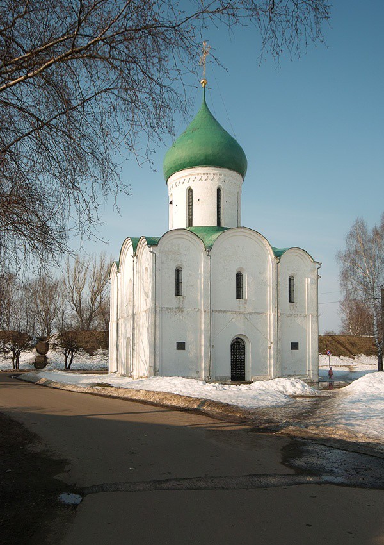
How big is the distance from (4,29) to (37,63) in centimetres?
42

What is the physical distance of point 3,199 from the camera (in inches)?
244

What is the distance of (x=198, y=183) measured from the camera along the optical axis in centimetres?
2645

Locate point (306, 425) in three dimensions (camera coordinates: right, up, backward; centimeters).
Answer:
(223, -297, -952)

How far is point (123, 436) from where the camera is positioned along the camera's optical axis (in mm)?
8234

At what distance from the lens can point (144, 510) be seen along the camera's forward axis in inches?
173

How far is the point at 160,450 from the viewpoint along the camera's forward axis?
7.04m

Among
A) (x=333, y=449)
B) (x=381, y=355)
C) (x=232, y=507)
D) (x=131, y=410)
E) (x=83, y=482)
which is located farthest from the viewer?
(x=381, y=355)

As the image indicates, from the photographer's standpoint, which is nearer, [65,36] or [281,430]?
[65,36]

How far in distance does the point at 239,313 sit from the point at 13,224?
1880cm

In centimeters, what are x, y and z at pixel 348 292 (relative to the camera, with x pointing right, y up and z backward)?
(1069, -138, -3344)

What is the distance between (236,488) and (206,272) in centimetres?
1862

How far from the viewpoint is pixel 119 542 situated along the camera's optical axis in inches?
147

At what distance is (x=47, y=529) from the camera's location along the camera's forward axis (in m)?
4.02

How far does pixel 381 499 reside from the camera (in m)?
4.80

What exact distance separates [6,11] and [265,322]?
2125cm

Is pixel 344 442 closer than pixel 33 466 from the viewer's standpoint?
No

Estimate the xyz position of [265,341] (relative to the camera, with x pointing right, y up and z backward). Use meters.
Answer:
(3.73, -3.47, -24.72)

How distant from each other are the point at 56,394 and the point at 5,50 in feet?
46.2

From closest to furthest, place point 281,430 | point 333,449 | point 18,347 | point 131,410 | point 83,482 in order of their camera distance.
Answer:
point 83,482 < point 333,449 < point 281,430 < point 131,410 < point 18,347

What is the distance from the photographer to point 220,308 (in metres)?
23.9

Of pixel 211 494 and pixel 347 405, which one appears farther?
pixel 347 405

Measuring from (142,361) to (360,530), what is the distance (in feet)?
63.6
